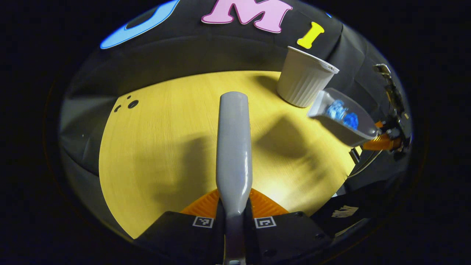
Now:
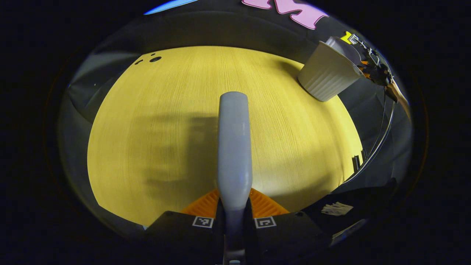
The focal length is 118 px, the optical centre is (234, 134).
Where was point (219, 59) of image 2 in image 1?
[195, 90]
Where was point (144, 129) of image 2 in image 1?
[149, 182]
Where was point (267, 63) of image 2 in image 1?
[242, 82]
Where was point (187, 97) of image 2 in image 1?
[177, 143]
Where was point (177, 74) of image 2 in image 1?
[159, 118]
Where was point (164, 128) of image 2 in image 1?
[167, 178]
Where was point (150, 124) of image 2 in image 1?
[153, 176]
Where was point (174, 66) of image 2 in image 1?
[153, 107]
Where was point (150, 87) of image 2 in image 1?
[138, 136]
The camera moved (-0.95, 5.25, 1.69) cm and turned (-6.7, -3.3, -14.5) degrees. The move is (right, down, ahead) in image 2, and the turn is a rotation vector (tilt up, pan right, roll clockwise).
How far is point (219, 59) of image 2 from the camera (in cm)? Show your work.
Same point in image 1: (195, 90)
Lens distortion: too large to triangulate
Depth by eye ≈ 31.4 cm
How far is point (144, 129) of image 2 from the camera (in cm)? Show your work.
Same point in image 1: (149, 182)
Lens distortion: too large to triangulate
Depth by eye ≈ 17.3 cm
